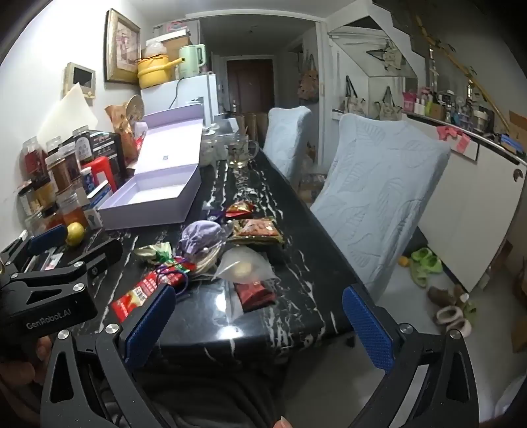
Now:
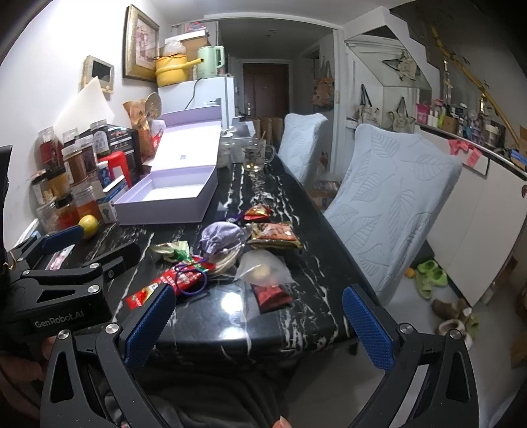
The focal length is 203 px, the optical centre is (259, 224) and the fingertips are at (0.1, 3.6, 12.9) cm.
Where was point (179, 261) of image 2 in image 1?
[161, 263]
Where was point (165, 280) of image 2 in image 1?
[148, 283]
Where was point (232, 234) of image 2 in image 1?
[212, 233]
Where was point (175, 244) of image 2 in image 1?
[158, 246]
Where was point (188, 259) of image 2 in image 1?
[170, 260]
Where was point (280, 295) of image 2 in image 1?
[263, 292]
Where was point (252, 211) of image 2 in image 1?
[233, 208]
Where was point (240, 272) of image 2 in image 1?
[219, 270]
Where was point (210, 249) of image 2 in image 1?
[190, 249]
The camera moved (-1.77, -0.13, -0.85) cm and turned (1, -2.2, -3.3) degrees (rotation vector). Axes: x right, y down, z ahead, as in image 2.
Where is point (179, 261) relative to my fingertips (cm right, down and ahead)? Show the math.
In image 1: (161, 263)
Lens distortion: too large to triangulate
Depth by eye: about 31.0 cm
Right of the camera: about -13.1 cm
Down from the camera: about 6.1 cm
Offset = (right, down, depth) - fingertips = (-13.1, 6.1, 31.0) - (0.1, 3.6, 12.9) = (-13.2, 2.5, 18.1) cm
Between the fingers? no
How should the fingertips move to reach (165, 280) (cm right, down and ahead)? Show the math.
In image 1: (148, 283)
Lens distortion: too large to triangulate
Depth by eye: about 26.1 cm
Right of the camera: about -13.4 cm
Down from the camera: about 8.0 cm
Offset = (right, down, depth) - fingertips = (-13.4, 8.0, 26.1) - (0.1, 3.6, 12.9) = (-13.5, 4.4, 13.2) cm
Between the fingers? no
